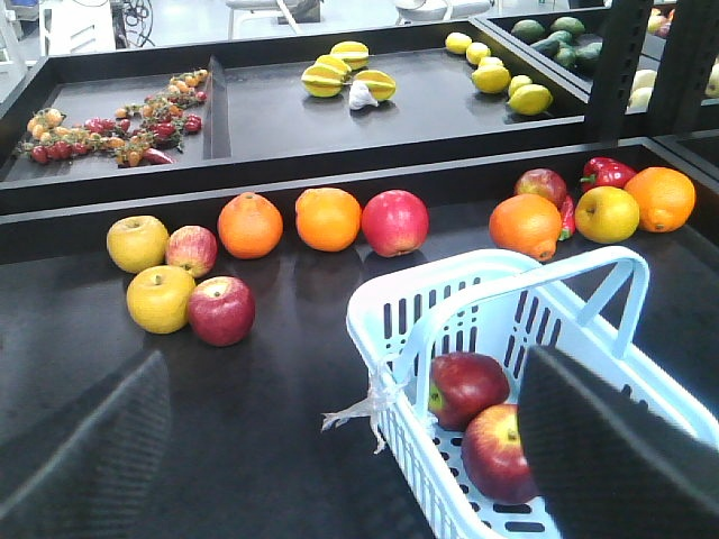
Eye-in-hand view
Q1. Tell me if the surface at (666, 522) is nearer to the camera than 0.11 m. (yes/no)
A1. Yes.

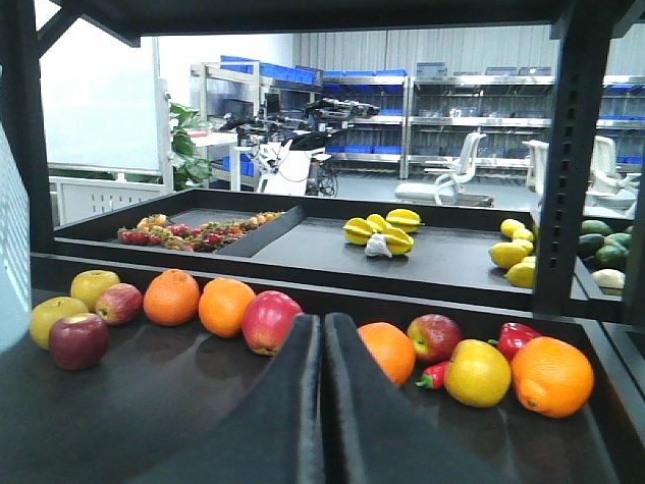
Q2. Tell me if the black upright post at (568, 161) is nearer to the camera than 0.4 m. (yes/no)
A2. No.

